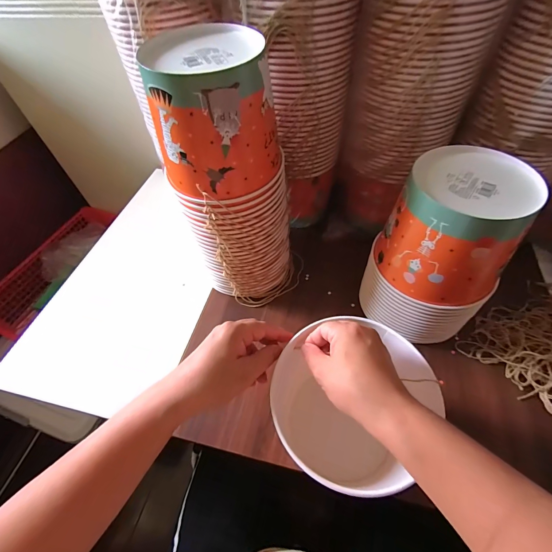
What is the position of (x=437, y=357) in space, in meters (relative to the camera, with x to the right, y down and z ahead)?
(0.240, 0.122, 0.452)

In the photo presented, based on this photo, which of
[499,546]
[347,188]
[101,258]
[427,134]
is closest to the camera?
[499,546]

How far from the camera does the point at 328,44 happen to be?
1.274ft

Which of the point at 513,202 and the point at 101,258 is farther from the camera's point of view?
the point at 101,258

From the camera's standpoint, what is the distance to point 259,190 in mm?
385

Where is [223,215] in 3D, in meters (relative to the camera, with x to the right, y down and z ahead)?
(-0.066, -0.077, 0.385)

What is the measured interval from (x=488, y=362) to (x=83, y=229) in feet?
3.999

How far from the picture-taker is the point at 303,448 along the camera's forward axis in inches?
15.57

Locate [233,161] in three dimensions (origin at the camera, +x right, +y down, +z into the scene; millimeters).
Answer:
(-48, -129, 342)

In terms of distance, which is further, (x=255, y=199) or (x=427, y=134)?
(x=427, y=134)

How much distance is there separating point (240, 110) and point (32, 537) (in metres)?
0.405

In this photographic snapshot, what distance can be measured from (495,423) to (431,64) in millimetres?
463

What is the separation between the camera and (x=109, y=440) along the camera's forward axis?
10.13 inches

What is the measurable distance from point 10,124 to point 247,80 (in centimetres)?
110.2

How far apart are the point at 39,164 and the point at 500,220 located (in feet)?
3.896

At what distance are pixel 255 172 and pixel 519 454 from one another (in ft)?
1.594

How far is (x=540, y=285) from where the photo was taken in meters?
0.521

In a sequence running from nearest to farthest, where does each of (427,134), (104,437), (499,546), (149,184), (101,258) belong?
(499,546), (104,437), (427,134), (101,258), (149,184)

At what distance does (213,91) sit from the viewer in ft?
0.940

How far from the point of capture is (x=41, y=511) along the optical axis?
23.6 cm

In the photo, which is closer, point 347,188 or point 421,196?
point 421,196

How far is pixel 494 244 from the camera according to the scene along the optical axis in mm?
313

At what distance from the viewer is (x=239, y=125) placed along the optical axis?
0.317 meters
